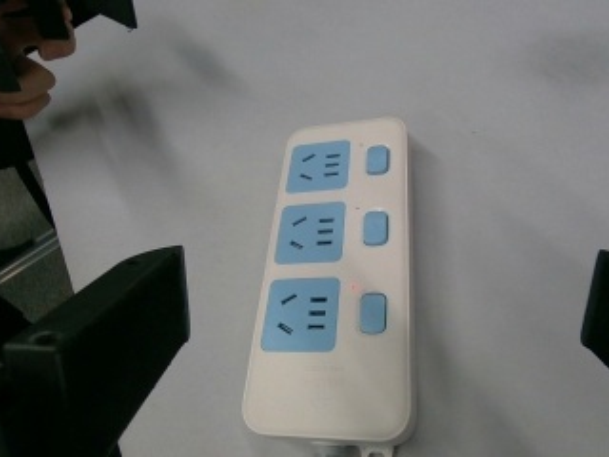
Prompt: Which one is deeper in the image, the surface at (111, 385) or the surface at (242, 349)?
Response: The surface at (242, 349)

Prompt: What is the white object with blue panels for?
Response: Powering several electrical devices

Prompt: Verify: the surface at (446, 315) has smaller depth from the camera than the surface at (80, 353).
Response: No

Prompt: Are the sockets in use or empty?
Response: All empty

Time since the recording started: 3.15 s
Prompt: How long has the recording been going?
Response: The recording has been going for 3.15 s.

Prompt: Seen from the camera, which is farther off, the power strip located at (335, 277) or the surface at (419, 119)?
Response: The surface at (419, 119)

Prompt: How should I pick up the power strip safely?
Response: Grip it by the sides of its casing and keep fingers and metal away from the socket slots.

